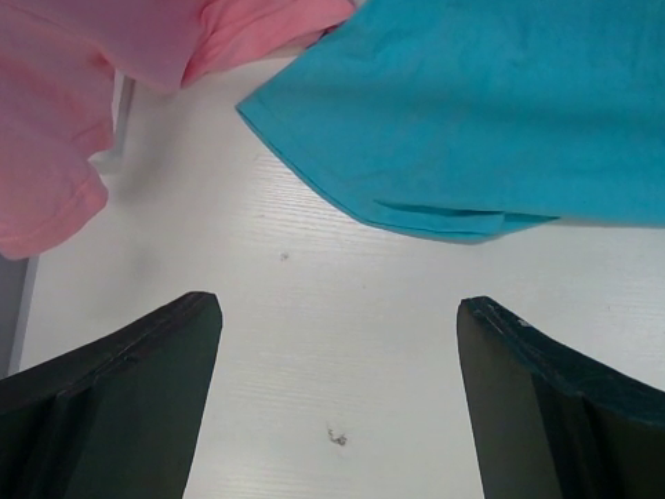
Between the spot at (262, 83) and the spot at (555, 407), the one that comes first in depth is the spot at (555, 407).
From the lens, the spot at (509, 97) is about 19.0 inches away.
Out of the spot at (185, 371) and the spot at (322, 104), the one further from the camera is the spot at (322, 104).
